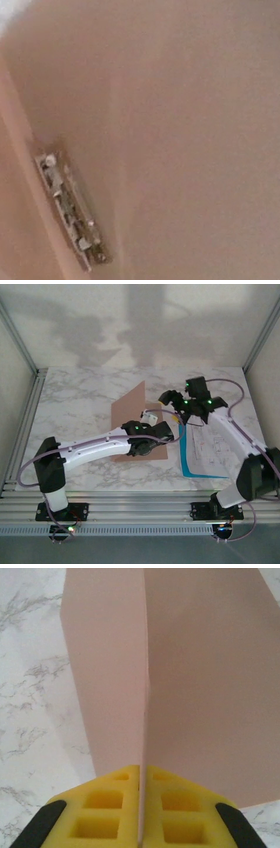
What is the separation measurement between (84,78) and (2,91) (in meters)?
0.095

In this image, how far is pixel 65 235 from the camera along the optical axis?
0.374 m

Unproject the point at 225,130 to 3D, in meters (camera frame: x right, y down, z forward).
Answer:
(0.047, -0.006, 0.270)

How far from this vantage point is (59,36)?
1.095 feet

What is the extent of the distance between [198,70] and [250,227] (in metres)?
0.094

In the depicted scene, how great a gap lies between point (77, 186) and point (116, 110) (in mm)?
77

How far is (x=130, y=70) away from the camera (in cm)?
30.2

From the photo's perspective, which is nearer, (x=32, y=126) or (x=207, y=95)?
(x=207, y=95)

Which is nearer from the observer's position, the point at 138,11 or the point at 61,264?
the point at 138,11

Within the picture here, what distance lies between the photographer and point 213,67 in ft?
0.873

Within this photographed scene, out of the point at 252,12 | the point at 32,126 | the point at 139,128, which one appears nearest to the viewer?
the point at 252,12

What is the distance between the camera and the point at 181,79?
0.916 ft

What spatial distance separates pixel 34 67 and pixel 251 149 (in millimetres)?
181

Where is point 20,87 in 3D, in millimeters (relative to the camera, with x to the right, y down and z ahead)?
(-98, -43, 372)

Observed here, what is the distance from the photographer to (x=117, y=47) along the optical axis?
0.996ft

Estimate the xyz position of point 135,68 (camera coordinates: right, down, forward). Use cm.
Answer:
(-0.3, -4.5, 29.8)

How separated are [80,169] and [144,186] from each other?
6.0cm

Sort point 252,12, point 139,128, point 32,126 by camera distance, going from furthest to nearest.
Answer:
1. point 32,126
2. point 139,128
3. point 252,12

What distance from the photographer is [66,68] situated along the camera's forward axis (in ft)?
1.102

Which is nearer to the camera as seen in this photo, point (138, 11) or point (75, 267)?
point (138, 11)

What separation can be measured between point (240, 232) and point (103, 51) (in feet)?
0.471

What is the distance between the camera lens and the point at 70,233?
370 millimetres

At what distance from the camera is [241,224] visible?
27.7 cm
